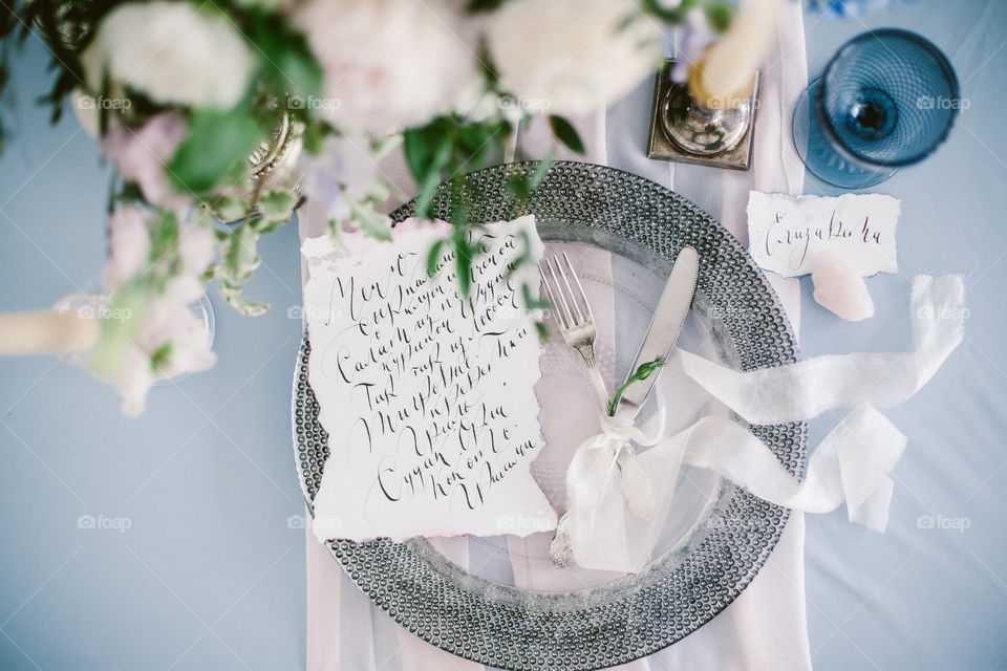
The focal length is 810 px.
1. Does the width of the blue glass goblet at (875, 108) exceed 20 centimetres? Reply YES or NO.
NO
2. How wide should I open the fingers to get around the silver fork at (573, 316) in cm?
2.3 centimetres
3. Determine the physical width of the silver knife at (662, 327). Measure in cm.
1.7 centimetres
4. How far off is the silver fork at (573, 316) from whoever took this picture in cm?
51.3 centimetres
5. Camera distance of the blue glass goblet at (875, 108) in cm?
50.9 centimetres
